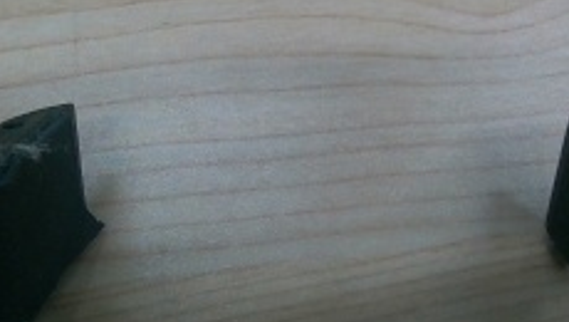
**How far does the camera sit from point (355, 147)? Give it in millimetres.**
109 mm

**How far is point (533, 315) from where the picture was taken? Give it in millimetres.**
98 mm

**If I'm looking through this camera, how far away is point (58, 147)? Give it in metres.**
0.080 m

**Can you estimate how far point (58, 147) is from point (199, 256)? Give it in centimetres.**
3.4 cm

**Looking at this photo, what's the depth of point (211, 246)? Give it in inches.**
4.0 in

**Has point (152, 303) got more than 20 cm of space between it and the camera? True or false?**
false

